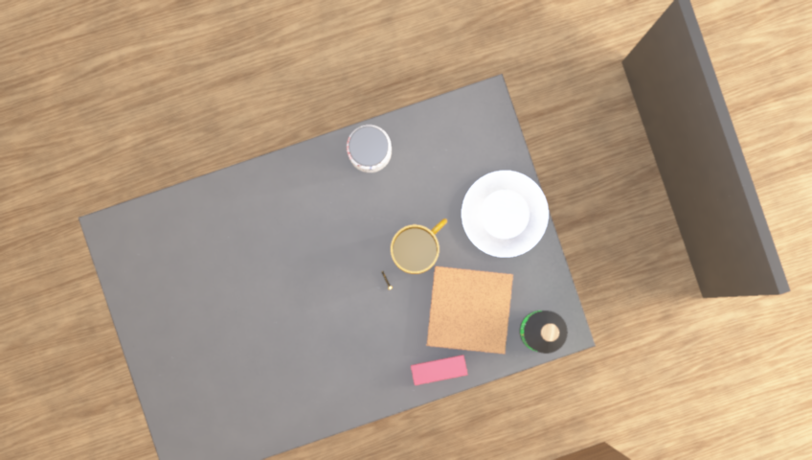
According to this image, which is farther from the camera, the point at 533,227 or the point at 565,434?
the point at 565,434

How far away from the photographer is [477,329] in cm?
406.2

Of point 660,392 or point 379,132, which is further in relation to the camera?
point 660,392

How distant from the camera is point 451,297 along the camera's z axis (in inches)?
160.01

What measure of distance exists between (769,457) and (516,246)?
3.606 ft

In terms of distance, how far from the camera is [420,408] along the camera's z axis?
4879 millimetres

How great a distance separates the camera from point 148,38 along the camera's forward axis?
4911 mm

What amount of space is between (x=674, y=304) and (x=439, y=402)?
0.565 m

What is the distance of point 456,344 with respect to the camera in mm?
4061

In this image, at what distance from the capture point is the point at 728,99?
4904 mm

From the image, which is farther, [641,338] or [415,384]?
[641,338]

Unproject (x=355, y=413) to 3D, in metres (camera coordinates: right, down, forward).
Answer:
(-0.093, 0.339, 4.081)

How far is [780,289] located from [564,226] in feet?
3.521

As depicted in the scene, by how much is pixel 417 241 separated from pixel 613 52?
3.340 feet

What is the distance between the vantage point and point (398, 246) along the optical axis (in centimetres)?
408.9

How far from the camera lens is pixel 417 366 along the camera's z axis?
405.7 centimetres

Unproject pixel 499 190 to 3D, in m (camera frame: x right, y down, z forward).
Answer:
(0.173, -0.074, 4.092)
